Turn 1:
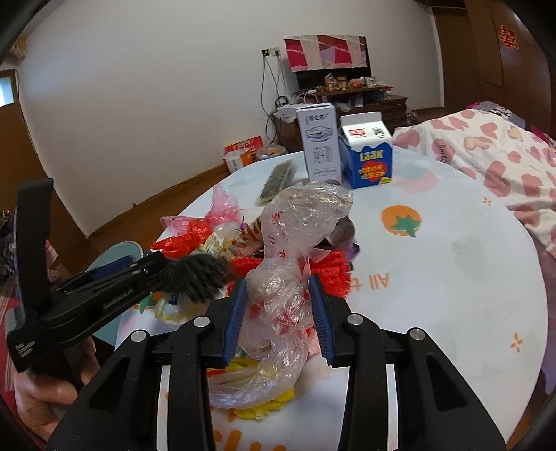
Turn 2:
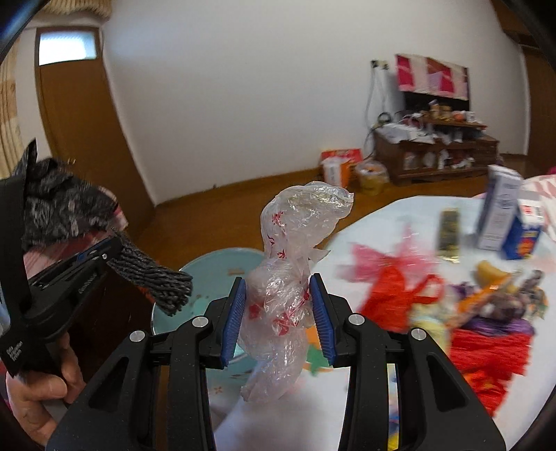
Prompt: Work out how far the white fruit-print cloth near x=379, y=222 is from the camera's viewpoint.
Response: Relative to the camera, the white fruit-print cloth near x=379, y=222 sits at a depth of 13.0 inches.

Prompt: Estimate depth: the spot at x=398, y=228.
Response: The distance between the lens and the spot at x=398, y=228 is 12.0 inches.

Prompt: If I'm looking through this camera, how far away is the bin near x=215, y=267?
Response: The camera sees the bin near x=215, y=267 at a depth of 15.3 inches.

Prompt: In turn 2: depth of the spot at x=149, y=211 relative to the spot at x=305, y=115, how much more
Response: The spot at x=149, y=211 is farther from the camera than the spot at x=305, y=115 by 14.0 inches.

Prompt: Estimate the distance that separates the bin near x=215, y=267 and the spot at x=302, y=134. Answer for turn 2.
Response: distance from the bin near x=215, y=267 to the spot at x=302, y=134 is roughly 66.7 inches

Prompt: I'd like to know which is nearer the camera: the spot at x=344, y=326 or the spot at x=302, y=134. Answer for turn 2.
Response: Depth-wise, of the spot at x=344, y=326 and the spot at x=302, y=134, the nearer is the spot at x=344, y=326.

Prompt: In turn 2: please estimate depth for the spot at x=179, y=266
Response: The spot at x=179, y=266 appears at a camera distance of 52.5 inches.

